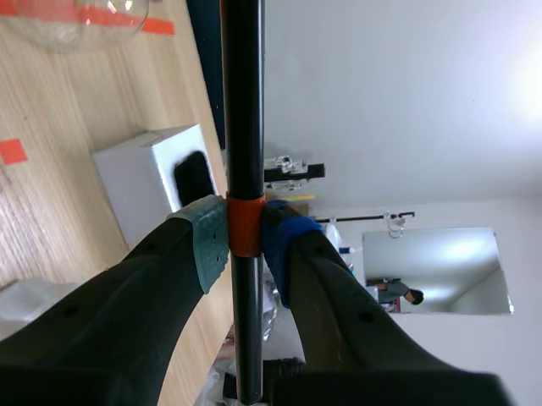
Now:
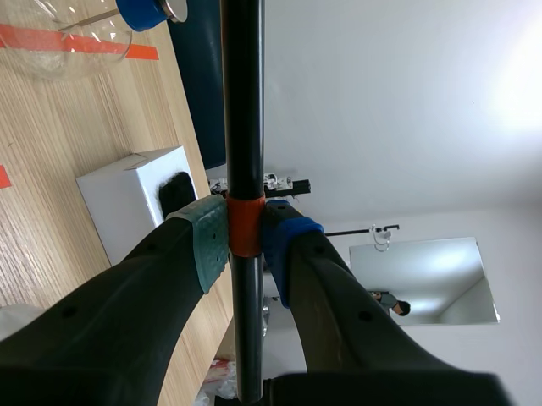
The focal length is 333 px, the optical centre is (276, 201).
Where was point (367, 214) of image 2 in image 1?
[381, 200]
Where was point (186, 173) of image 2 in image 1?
[202, 152]
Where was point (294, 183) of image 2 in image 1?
[309, 166]
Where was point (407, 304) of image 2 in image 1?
[420, 292]
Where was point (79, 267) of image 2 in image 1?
[94, 244]
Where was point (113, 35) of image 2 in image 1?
[128, 5]
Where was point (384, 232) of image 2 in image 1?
[399, 218]
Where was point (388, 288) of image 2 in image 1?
[400, 275]
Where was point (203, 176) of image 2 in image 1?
[218, 155]
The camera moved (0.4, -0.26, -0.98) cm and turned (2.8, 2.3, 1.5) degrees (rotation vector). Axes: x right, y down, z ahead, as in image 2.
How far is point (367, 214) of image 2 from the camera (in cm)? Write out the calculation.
Match in image 1: (381, 200)
Lens distortion: small
Without the rotation = (381, 200) rotated by (-2.8, -2.3, -1.5) degrees = (367, 214)
Shift in x = 367 - 367 = 0 px, too small to triangulate
Estimated depth ≈ 250.8 cm
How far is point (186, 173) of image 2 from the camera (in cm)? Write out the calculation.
Match in image 1: (202, 152)
Lens distortion: small
Without the rotation = (202, 152) rotated by (-2.8, -2.3, -1.5) degrees = (187, 170)
Shift in y = 170 - 173 = -3 px, too small to triangulate
Estimated depth ≈ 42.3 cm
